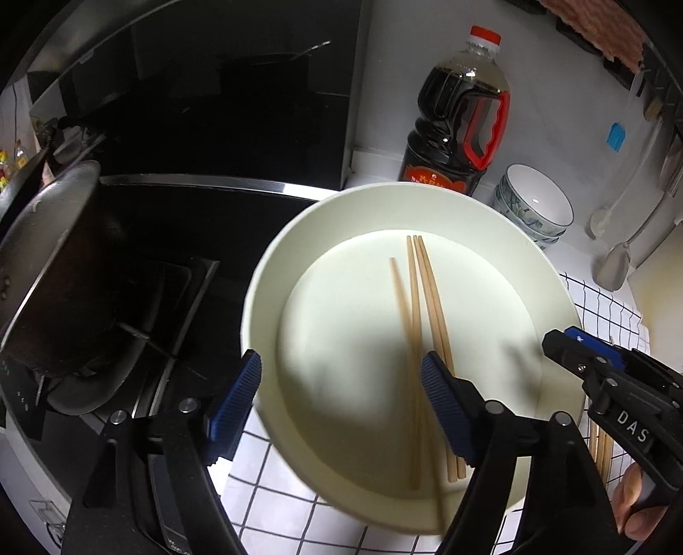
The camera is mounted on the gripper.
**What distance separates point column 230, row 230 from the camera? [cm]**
29.9 cm or so.

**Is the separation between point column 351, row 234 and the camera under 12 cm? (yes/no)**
No.

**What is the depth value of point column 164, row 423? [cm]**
Estimated at 5.7 cm.

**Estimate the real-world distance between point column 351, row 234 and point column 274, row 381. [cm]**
I'd say 15.9 cm.

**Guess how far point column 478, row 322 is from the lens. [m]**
About 0.232 m from the camera.

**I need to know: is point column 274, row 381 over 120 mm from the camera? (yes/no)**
Yes.

